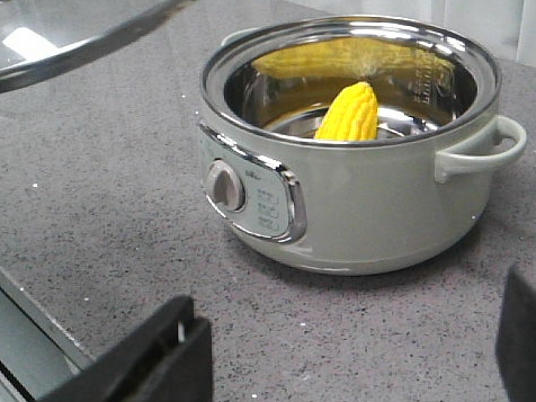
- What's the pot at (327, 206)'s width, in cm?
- Approximately 23.3 cm.
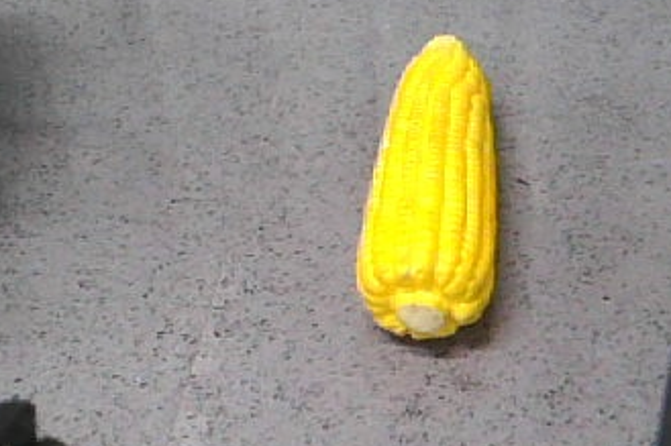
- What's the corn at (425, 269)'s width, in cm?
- Approximately 4.9 cm.
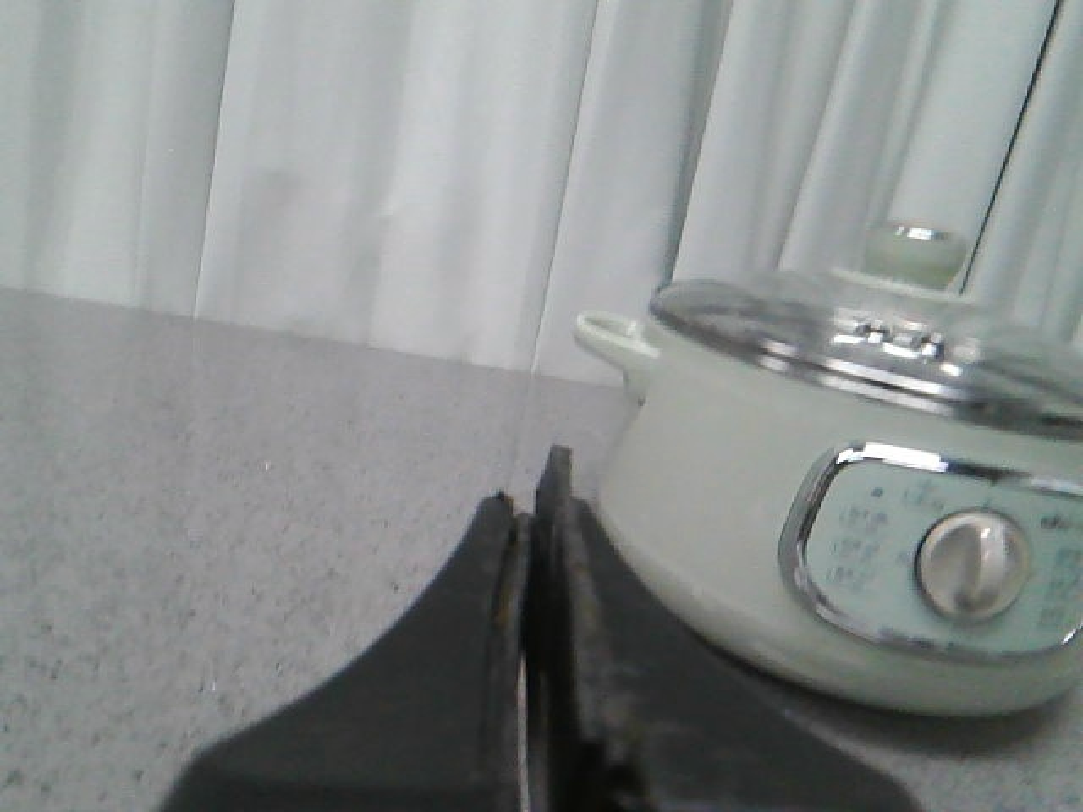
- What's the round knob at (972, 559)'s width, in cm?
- Approximately 4.0 cm.
